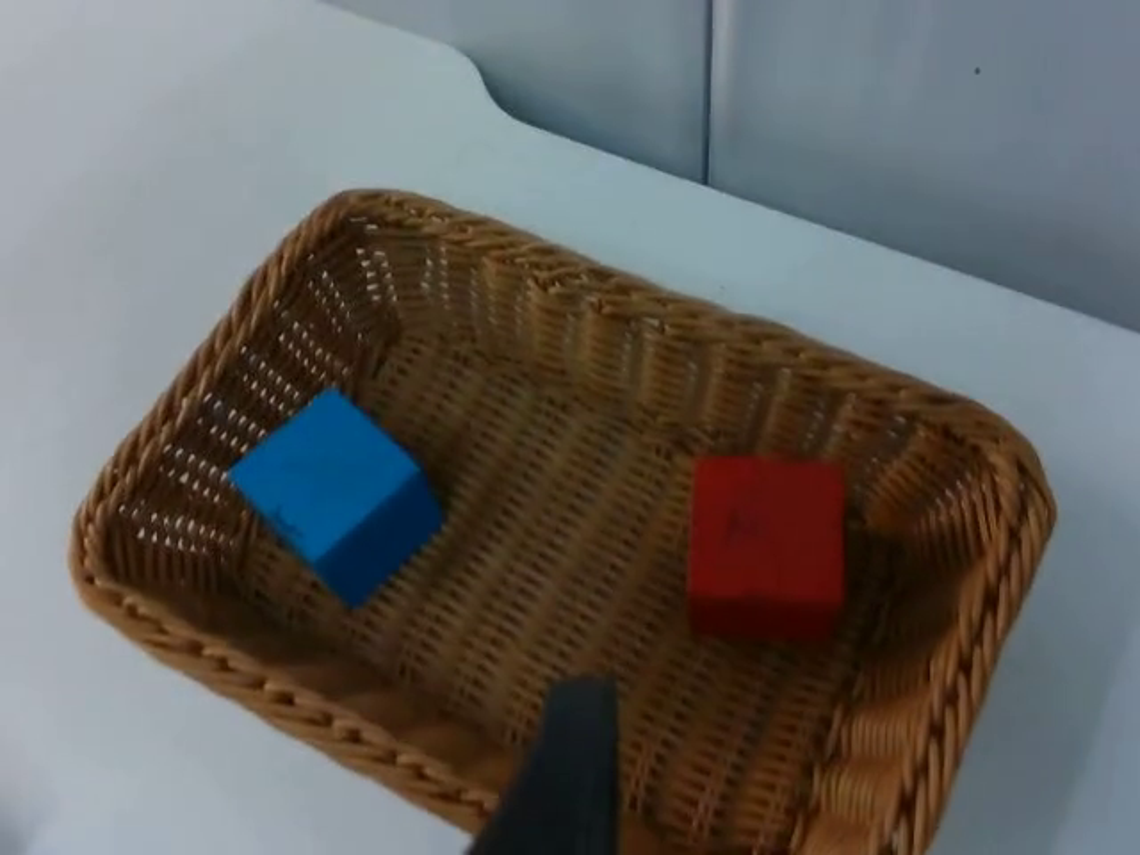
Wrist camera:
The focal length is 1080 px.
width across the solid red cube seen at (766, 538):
4.8 cm
